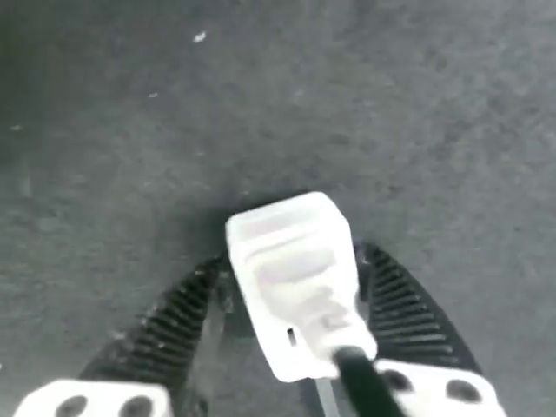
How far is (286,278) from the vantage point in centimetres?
10.2

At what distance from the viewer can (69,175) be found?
10.3cm

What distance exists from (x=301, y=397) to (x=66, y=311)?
88 millimetres

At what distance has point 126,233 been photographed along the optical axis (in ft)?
0.367

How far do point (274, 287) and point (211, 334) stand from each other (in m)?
0.020

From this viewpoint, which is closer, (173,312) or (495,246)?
(173,312)

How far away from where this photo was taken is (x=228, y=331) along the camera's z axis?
0.435 feet

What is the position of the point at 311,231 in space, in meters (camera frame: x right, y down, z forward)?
(0.010, 0.007, 0.100)

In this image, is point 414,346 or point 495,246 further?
point 495,246

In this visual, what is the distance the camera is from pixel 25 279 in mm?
116

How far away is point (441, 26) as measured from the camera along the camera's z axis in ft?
0.304

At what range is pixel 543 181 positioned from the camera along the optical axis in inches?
4.46

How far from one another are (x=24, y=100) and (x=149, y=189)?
0.035m

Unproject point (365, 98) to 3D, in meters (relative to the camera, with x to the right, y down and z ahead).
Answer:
(0.023, -0.026, 0.099)

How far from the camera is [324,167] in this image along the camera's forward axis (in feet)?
0.350

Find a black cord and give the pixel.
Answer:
(360, 382)

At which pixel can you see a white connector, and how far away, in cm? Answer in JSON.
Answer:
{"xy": [295, 287], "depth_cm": 10.1}

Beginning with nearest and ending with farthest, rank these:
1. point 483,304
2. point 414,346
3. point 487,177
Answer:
point 414,346
point 487,177
point 483,304

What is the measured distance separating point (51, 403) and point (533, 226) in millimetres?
132
